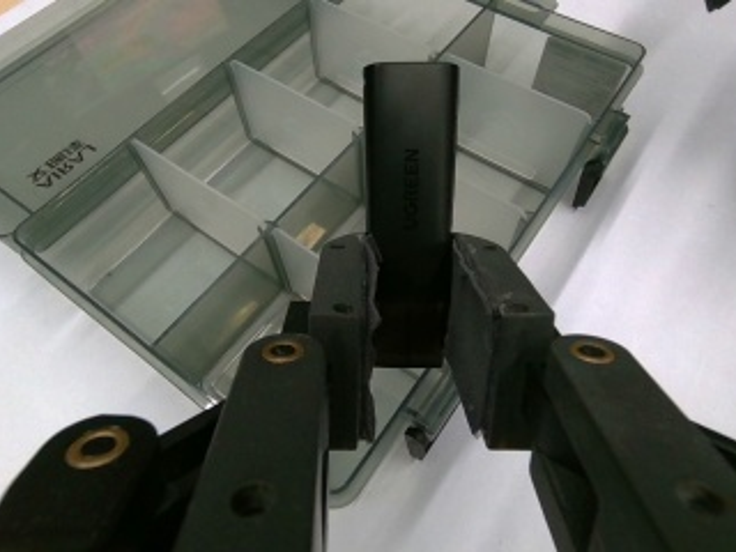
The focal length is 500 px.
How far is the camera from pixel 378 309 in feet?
0.309

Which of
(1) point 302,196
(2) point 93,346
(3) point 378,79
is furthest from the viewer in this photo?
(2) point 93,346

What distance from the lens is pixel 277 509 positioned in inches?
1.85

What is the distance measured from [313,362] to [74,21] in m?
0.298

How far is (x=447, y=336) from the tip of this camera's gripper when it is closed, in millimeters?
18

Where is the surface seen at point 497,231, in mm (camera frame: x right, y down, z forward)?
(43, -15, 165)

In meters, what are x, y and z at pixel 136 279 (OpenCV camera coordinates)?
(-0.089, 0.001, 0.193)

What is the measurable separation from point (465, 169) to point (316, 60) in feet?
0.288

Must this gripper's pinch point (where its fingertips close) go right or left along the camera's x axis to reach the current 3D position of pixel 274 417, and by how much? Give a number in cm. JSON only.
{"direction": "left", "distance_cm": 2.2}

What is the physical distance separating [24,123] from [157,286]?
4.79 inches

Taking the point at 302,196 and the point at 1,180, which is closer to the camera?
the point at 302,196

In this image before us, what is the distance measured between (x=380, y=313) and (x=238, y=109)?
149mm

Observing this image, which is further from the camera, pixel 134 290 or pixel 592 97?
pixel 592 97

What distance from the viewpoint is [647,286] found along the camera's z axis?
0.606 feet

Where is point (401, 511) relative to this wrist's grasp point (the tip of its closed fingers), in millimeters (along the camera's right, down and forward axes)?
(-1, 64, 37)

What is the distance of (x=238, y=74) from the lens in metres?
0.192

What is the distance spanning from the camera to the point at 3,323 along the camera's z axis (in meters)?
0.187

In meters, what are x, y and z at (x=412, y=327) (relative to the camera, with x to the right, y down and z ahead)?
(0.009, 0.010, 0.096)

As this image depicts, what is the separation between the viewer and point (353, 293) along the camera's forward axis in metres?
0.078

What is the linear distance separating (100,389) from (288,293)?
0.072m

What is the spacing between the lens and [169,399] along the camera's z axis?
170 mm

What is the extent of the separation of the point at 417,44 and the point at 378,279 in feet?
0.443

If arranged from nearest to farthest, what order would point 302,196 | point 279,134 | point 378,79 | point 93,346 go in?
point 378,79 < point 302,196 < point 93,346 < point 279,134

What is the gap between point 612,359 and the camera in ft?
0.224

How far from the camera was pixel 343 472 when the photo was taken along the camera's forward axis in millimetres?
116

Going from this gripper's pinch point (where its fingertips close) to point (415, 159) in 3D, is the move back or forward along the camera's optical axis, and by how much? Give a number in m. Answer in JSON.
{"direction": "back", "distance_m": 0.025}
